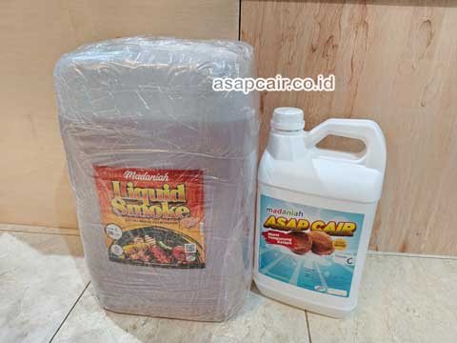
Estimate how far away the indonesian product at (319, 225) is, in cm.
50.7
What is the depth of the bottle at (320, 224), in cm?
50.7
